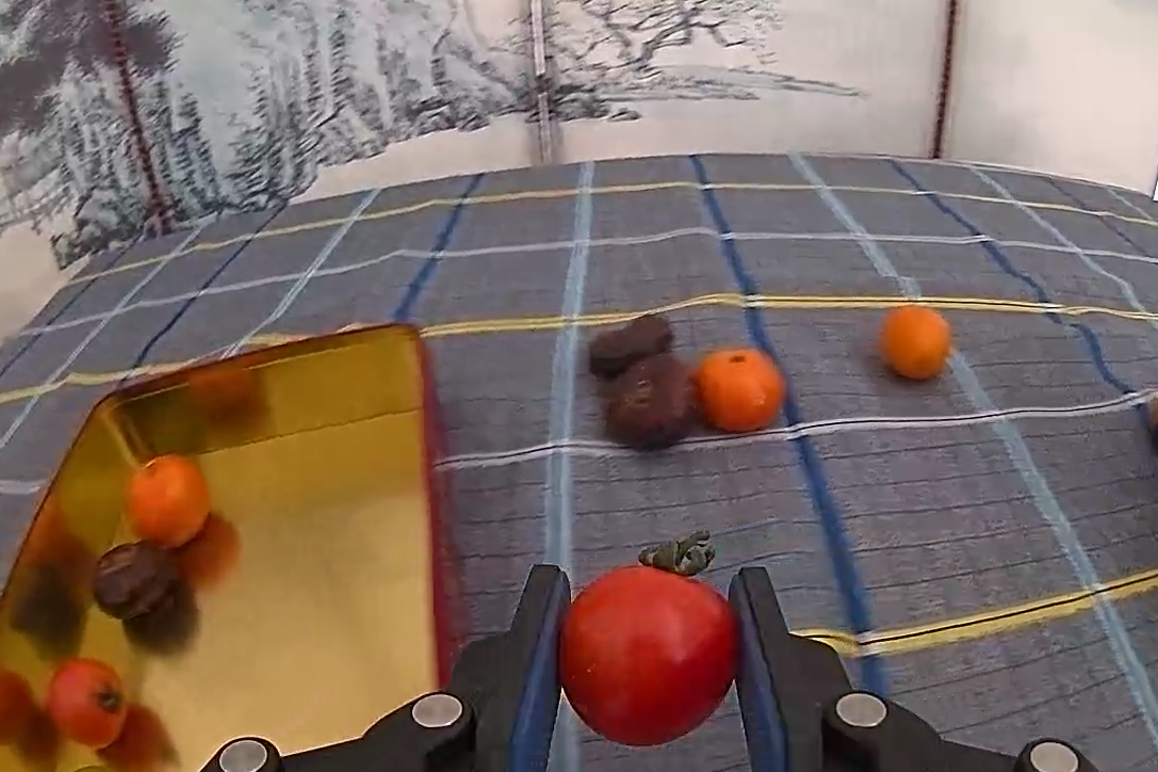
If the only one of the round red tomato at (646, 639) and the tangerine at (740, 389) left unmoved is the one nearest the lens, is the round red tomato at (646, 639) left unmoved?
=> Yes
Sorting objects by depth in ascending order, with depth measured from the camera, which comes last, the round red tomato at (646, 639) or the tangerine at (740, 389)?
=> The tangerine
